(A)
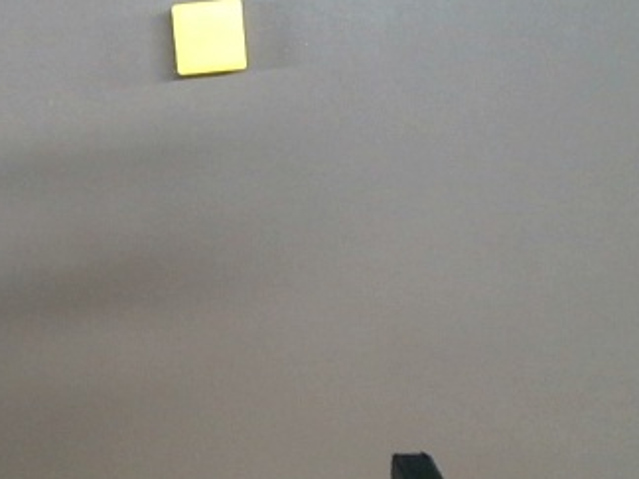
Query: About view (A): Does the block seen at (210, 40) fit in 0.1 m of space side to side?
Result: yes
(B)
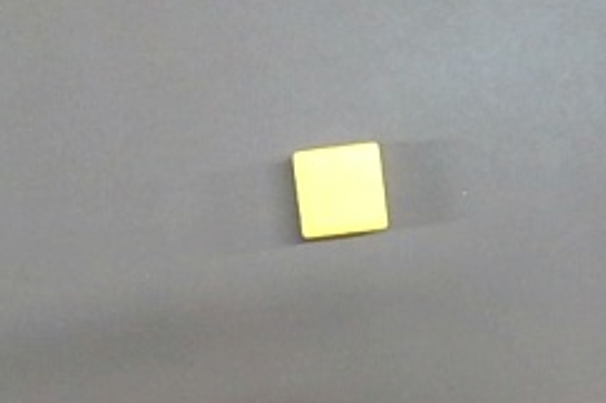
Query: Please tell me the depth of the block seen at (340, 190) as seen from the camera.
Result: about 0.572 m
